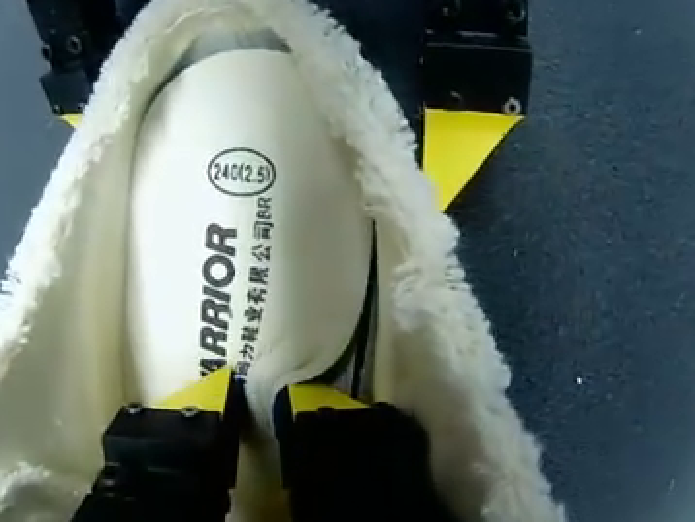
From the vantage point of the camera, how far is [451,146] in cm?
7.2

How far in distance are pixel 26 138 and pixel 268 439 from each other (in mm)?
153

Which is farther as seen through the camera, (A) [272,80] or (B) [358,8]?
(B) [358,8]

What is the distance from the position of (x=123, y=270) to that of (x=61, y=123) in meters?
0.082

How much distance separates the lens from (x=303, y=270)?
0.094m

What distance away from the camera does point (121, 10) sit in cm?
11.4

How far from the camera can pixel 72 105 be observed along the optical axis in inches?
3.11

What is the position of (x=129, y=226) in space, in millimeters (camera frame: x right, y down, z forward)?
(-55, -8, 93)

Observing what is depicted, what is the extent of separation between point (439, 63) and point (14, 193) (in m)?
0.172

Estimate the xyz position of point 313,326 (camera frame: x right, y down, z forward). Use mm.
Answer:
(-8, 16, 96)

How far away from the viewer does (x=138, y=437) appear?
2.42 inches

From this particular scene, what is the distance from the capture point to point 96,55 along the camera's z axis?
7.2 cm

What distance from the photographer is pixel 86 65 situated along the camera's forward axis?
0.072 m

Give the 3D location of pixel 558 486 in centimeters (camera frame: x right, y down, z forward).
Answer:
(7.8, 7.9, 11.5)

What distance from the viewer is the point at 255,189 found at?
9.1 centimetres

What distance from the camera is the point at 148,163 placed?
0.296 ft

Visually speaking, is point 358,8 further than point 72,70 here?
Yes

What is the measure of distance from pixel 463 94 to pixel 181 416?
0.079 m

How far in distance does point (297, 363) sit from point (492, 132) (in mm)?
67

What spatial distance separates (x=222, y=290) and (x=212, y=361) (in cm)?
1.9
